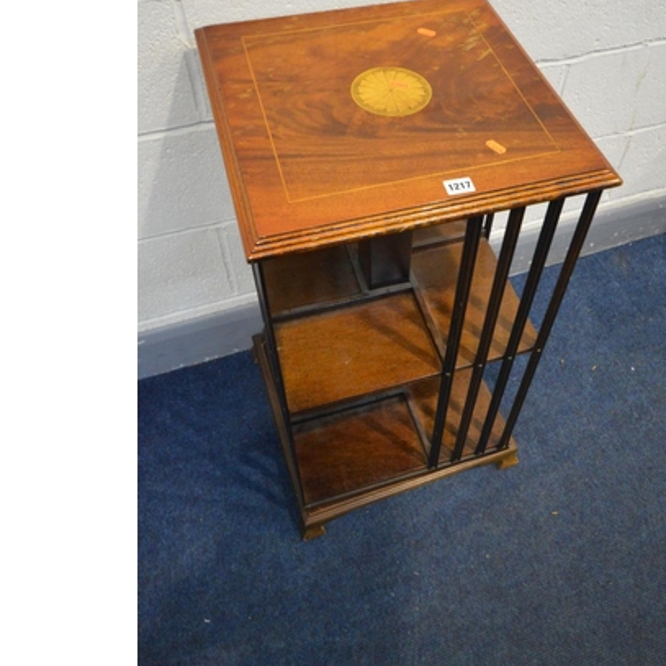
less depth (the revolving bookcase at column 393, row 234 vs the lower wooden shelf at column 375, row 445): the revolving bookcase
the vertical wooden slat at column 488, row 324 depth from viewpoint: 140 centimetres
distance from camera to the spot at column 665, row 262: 219 centimetres
distance from the revolving bookcase at column 393, row 234 to the lower wooden shelf at column 375, row 445: 48 centimetres
camera range to the spot at column 547, row 509: 175 centimetres
the spot at column 187, row 138 camera range: 154 centimetres
measured depth of the spot at column 609, row 486: 179 centimetres
